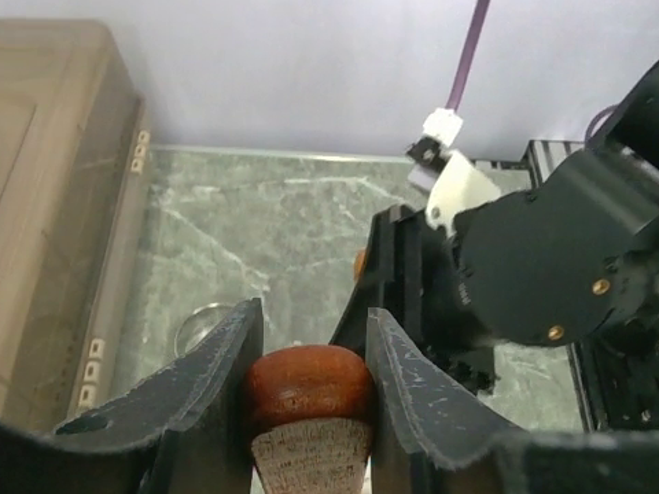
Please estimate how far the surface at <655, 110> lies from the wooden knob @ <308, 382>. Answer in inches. about 7.9 in
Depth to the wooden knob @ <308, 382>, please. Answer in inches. about 4.2 in
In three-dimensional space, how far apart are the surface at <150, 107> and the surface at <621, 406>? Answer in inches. about 25.3 in
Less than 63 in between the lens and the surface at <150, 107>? yes
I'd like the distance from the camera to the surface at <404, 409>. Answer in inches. about 3.3 in
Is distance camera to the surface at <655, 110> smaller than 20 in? yes
